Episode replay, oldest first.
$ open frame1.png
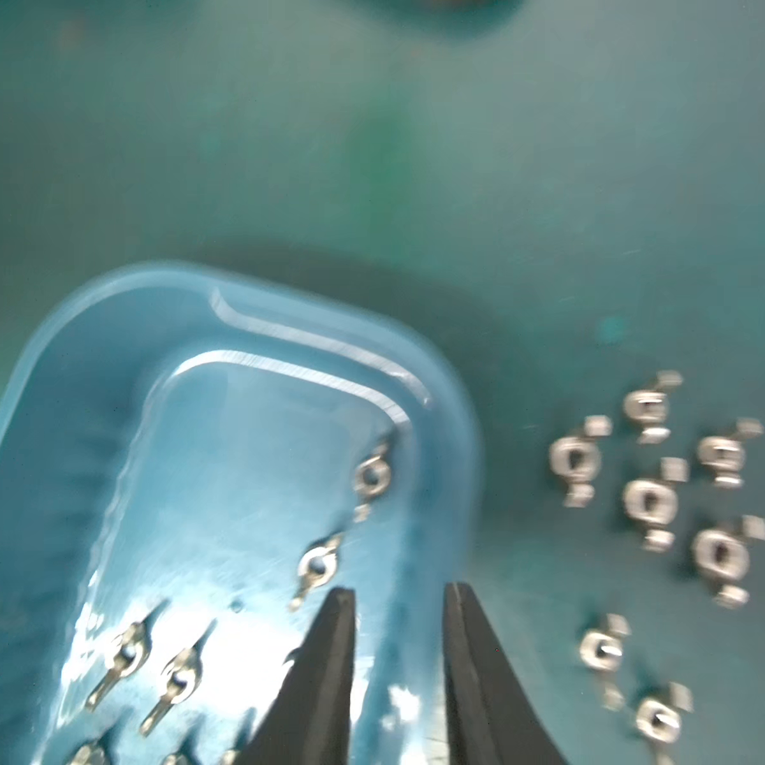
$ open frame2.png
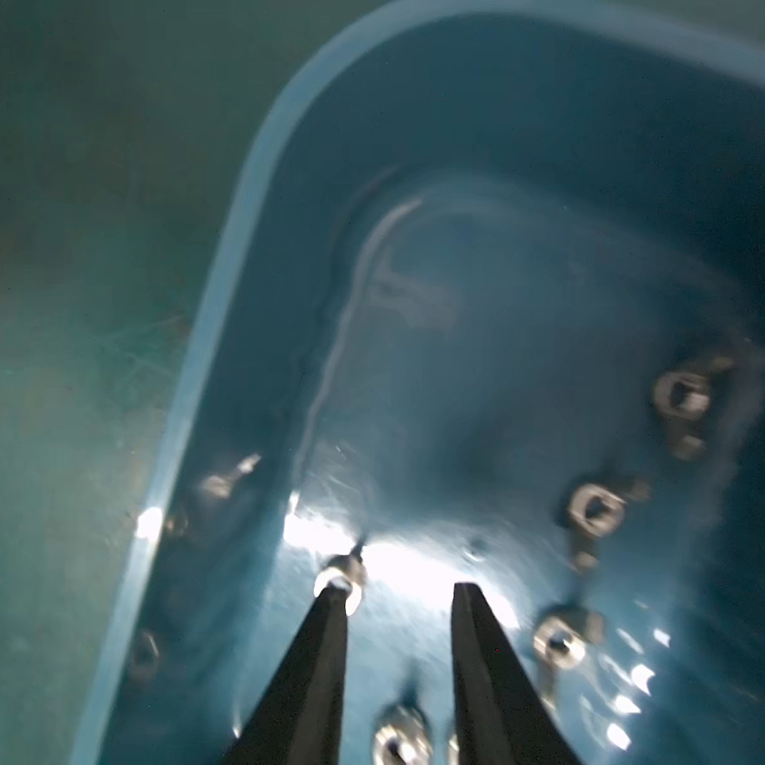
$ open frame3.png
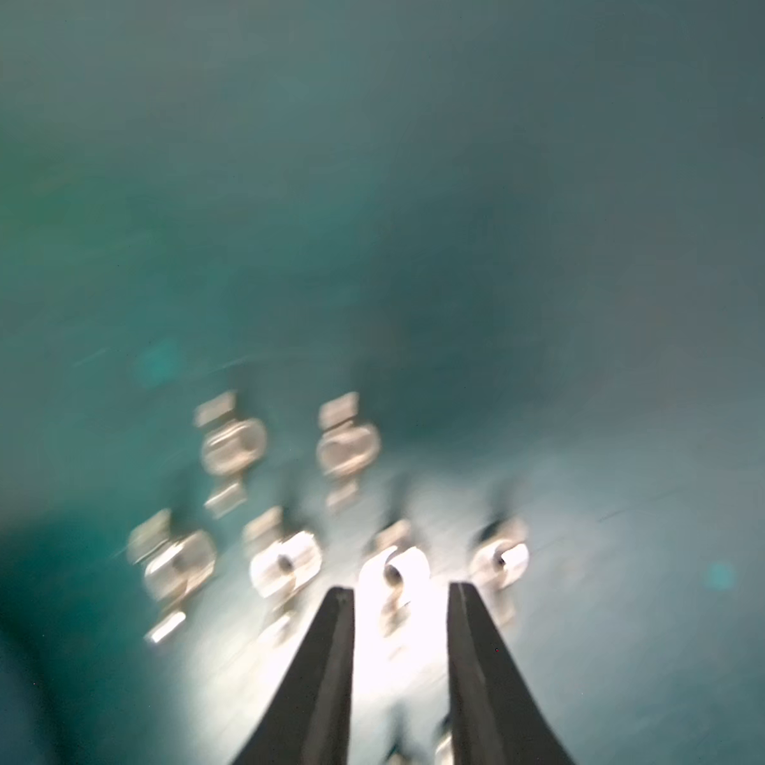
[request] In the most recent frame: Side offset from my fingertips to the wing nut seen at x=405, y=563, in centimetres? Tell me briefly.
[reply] Should be 1.2cm to the right.
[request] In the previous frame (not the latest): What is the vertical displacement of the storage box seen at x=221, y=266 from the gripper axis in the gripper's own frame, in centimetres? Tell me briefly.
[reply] Looks like 6.8cm up.
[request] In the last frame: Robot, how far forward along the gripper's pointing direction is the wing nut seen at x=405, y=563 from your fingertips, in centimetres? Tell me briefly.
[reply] Close to 4.9cm.
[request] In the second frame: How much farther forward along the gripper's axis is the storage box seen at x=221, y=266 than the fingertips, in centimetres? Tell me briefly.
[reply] 2.6cm ahead.
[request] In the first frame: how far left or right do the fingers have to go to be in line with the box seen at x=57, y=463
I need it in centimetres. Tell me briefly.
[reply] For the box seen at x=57, y=463: 12.8cm to the left.
